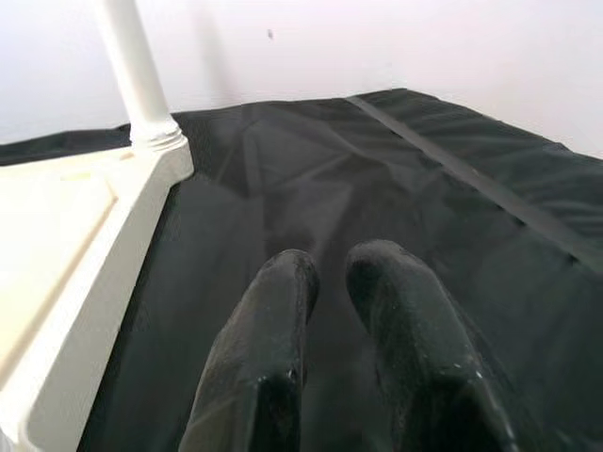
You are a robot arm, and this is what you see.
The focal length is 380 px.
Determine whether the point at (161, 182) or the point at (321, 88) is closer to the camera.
It's the point at (161, 182).
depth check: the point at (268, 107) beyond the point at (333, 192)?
Yes
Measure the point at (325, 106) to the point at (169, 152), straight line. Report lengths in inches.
The distance is about 9.3 in.
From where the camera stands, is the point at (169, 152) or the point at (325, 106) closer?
The nearer one is the point at (169, 152).
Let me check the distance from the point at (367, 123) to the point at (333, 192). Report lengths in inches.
The distance is about 7.3 in.
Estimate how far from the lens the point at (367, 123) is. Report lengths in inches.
That's 17.6 in.
